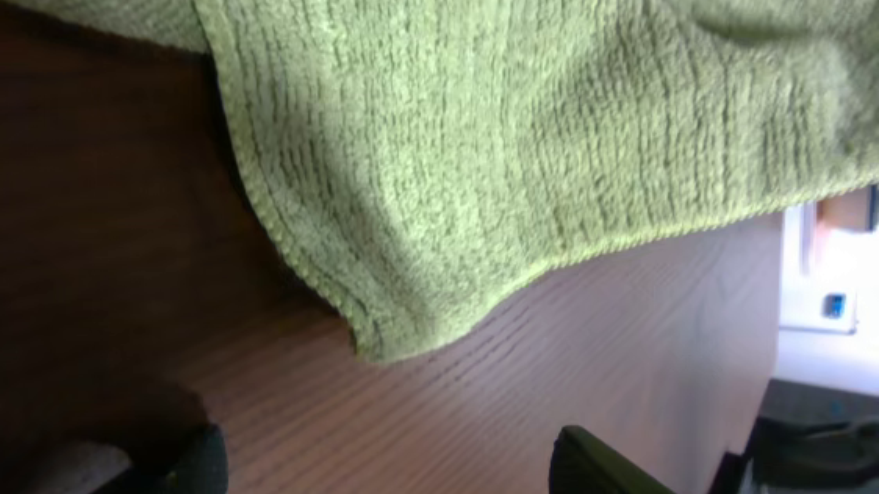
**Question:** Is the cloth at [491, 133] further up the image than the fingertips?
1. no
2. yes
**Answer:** 2

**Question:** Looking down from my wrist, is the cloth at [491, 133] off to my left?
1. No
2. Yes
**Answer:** 1

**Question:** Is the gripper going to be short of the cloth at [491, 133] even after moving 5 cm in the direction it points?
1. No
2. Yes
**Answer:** 2

